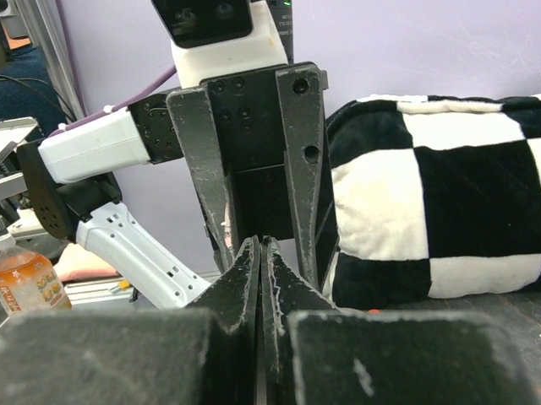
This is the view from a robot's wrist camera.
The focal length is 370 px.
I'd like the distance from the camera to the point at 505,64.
60.6 centimetres.

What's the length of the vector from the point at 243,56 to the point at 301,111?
4.1 centimetres.

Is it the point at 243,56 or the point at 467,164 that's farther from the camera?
The point at 467,164.

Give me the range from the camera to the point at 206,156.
17.8 centimetres.

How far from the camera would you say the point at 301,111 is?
17.4 centimetres.

